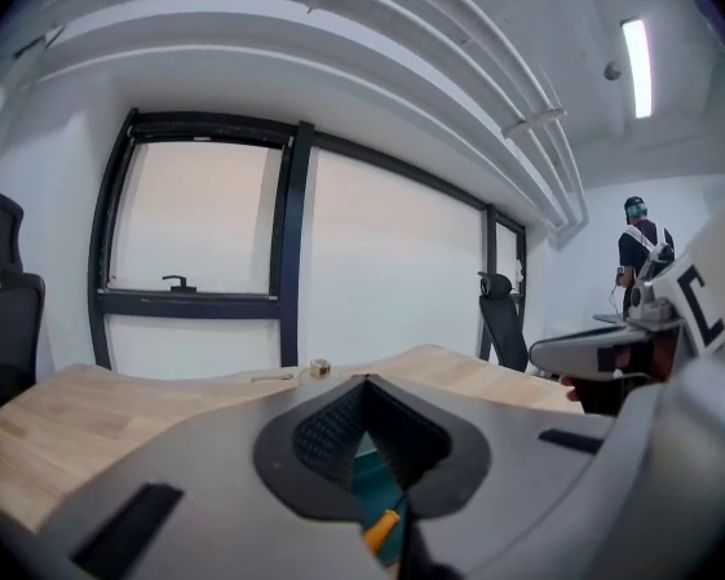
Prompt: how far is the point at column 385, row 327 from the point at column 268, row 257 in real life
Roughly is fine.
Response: 72 centimetres

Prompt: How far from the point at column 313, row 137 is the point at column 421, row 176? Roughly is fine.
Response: 72 centimetres

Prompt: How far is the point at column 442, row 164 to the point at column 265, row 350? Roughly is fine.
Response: 142 centimetres

